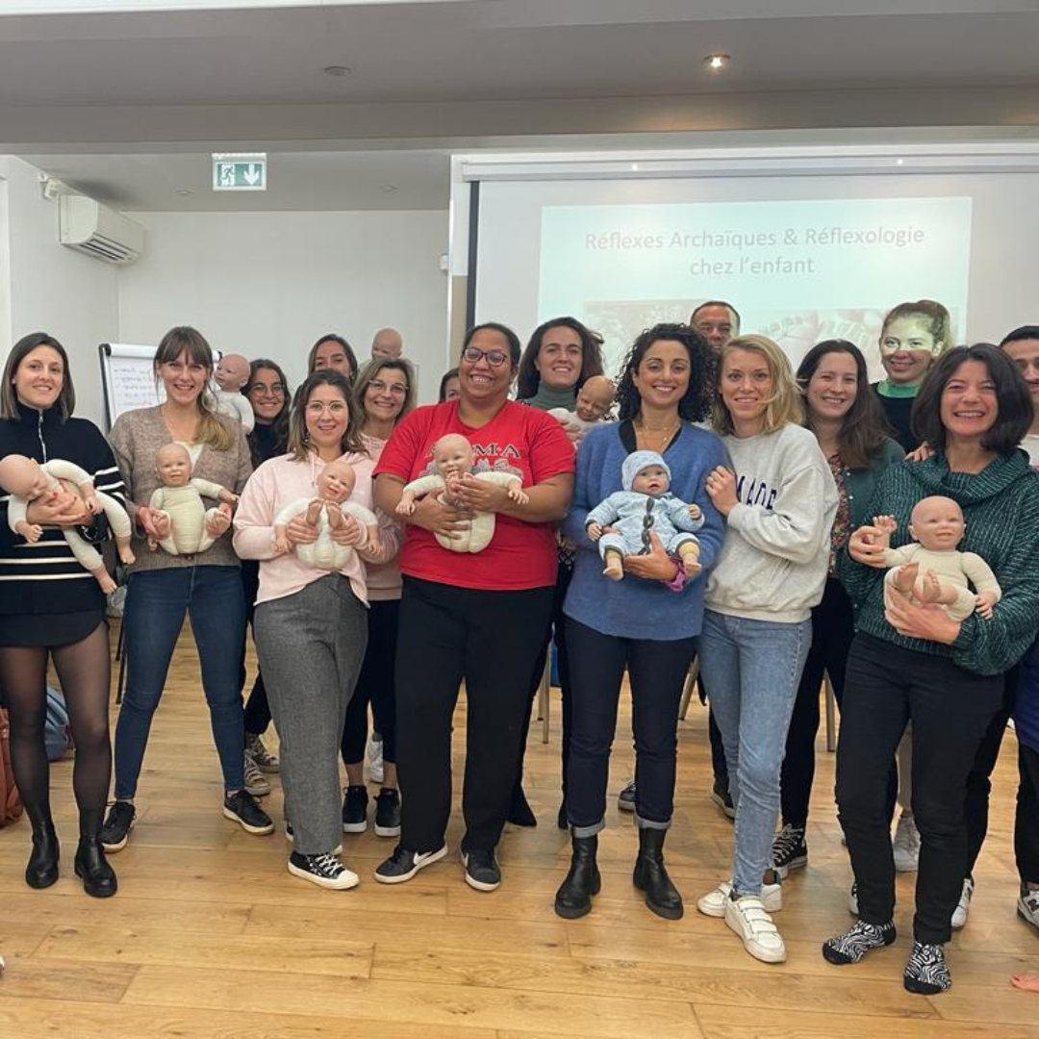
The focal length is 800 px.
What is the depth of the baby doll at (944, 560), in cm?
187.9
